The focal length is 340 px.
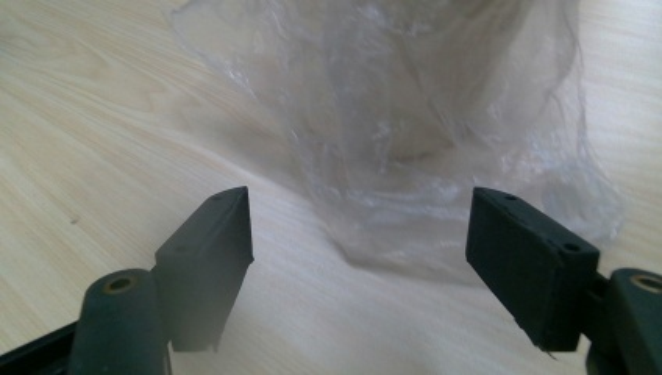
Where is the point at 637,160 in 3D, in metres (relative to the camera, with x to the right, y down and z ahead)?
(0.178, -0.016, 0.194)

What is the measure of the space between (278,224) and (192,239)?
116 millimetres

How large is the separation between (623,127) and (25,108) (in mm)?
428

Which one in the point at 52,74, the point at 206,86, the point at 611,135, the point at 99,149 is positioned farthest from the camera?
the point at 52,74

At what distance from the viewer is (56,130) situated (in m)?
0.25

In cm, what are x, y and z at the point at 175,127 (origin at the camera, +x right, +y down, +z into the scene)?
(-10.9, -4.3, 24.0)

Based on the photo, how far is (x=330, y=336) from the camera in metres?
0.15

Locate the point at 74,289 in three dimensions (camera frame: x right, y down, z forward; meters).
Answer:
(-0.132, 0.053, 0.174)

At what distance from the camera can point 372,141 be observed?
0.497 feet

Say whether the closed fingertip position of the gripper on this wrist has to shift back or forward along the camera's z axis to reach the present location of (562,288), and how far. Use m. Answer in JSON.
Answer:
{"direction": "back", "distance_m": 0.044}

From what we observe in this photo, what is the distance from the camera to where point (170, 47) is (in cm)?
30.1

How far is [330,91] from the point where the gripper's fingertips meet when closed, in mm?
62

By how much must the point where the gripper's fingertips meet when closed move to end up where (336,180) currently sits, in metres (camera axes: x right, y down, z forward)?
(-0.005, -0.013, 0.084)

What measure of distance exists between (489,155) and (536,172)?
2.7 centimetres

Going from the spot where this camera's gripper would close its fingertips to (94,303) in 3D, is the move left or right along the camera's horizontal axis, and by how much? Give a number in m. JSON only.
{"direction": "left", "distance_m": 0.049}

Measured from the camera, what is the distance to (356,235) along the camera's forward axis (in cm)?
17.8

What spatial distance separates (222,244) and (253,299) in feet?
0.31

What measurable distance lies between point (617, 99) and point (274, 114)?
0.756 feet

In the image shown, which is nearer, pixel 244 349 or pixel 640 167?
pixel 244 349

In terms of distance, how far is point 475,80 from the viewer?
15.7cm

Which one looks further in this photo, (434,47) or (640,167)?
(640,167)

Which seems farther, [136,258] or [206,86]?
[206,86]

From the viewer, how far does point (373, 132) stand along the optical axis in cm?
14.9

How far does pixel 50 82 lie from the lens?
0.28 meters

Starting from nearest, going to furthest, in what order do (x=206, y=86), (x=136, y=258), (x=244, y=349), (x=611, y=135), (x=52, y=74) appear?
(x=244, y=349) → (x=136, y=258) → (x=611, y=135) → (x=206, y=86) → (x=52, y=74)

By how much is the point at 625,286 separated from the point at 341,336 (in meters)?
0.12

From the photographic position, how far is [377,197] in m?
0.19
